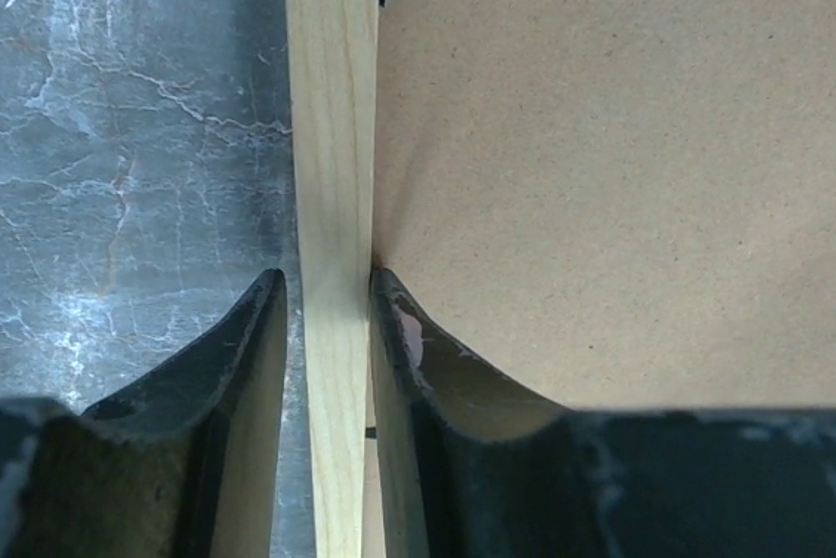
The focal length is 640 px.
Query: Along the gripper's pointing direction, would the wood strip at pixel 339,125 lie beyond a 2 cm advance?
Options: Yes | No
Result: No
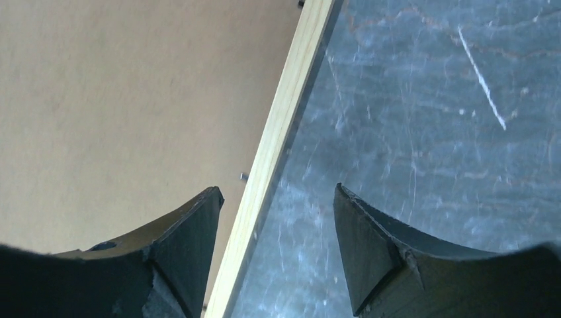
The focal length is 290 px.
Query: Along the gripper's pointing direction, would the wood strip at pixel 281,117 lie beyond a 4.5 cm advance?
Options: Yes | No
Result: Yes
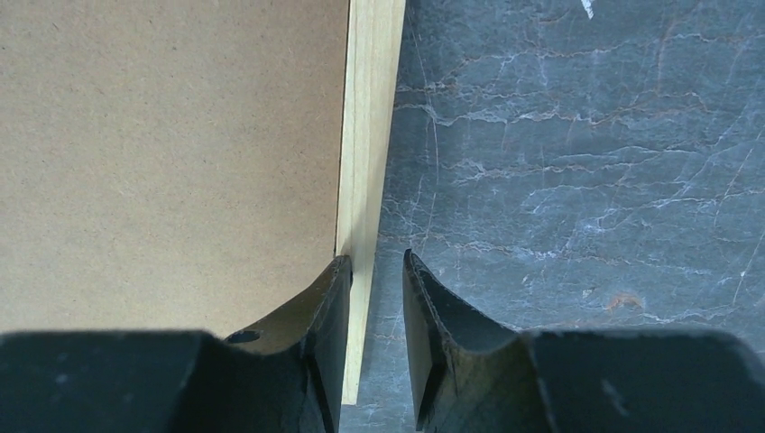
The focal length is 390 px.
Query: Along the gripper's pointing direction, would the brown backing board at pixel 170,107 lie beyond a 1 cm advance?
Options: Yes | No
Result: Yes
